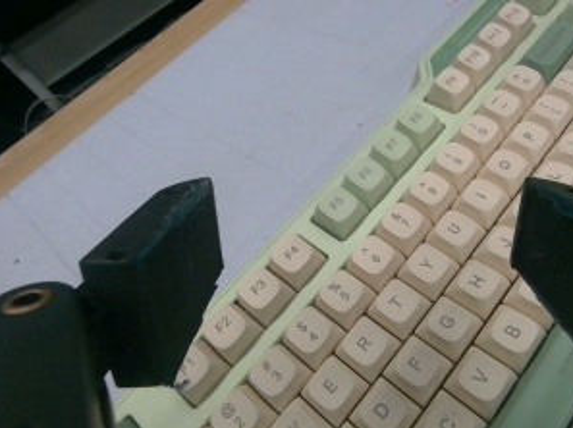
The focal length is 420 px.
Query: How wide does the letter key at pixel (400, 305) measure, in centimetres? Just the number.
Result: 1.7
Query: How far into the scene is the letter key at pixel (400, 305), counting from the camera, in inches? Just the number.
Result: 6.0
